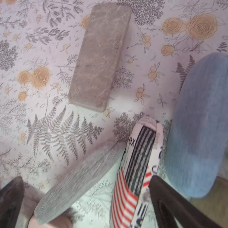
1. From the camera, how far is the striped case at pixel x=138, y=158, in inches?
6.9 inches
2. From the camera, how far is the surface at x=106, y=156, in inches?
7.4 inches
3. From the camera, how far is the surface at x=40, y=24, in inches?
9.2 inches
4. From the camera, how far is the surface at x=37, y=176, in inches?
8.2 inches
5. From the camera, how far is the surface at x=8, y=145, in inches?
8.2 inches
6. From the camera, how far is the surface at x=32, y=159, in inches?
8.3 inches
